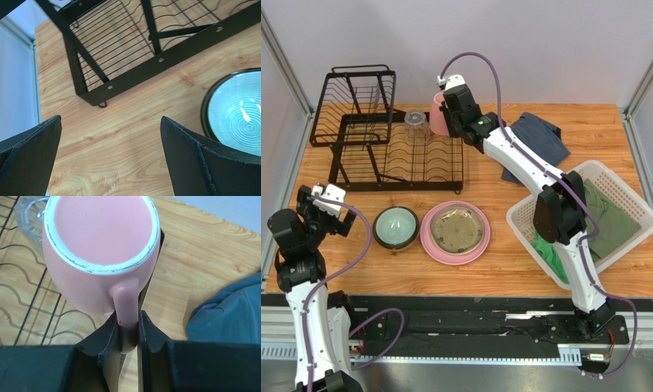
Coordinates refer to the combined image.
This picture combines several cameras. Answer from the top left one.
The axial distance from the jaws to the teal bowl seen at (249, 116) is 5 cm.
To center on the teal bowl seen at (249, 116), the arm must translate right.
